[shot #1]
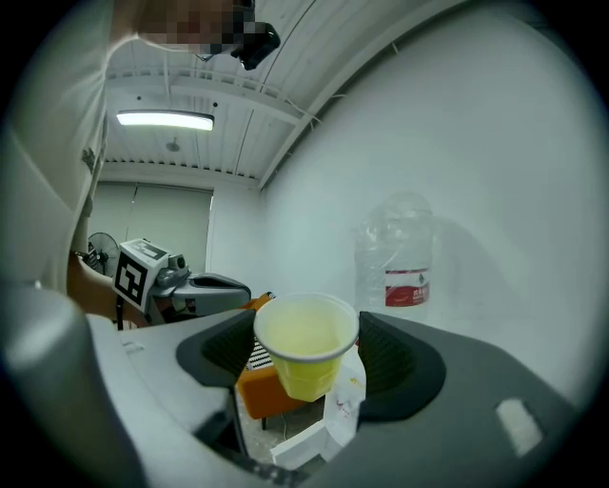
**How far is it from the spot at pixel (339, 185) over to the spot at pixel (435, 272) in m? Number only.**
0.9

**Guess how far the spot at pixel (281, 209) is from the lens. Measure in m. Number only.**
2.1

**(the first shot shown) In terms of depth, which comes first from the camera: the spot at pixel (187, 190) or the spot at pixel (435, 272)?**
spot at pixel (435, 272)

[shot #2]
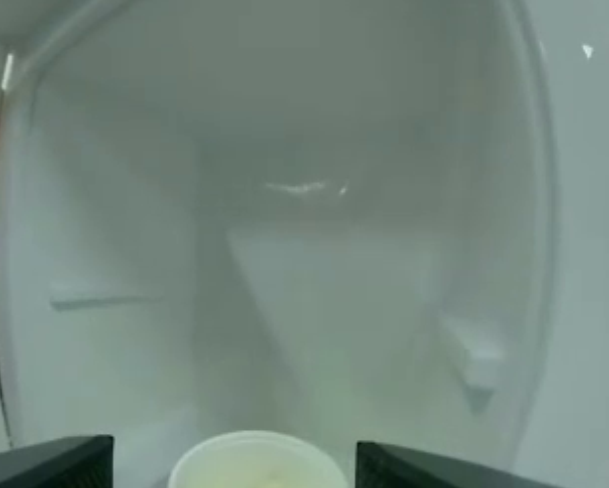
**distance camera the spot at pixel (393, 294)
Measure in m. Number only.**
0.5

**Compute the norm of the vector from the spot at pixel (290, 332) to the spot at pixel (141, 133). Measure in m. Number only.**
0.5

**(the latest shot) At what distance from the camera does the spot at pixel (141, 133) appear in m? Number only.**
0.5

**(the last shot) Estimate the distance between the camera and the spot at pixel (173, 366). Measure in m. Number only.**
0.6

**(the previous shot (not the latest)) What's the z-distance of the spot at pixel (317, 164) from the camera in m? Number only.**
1.4

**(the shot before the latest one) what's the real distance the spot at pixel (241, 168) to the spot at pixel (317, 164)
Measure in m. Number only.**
1.9

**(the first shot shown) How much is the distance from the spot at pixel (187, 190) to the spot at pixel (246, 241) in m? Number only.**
1.7

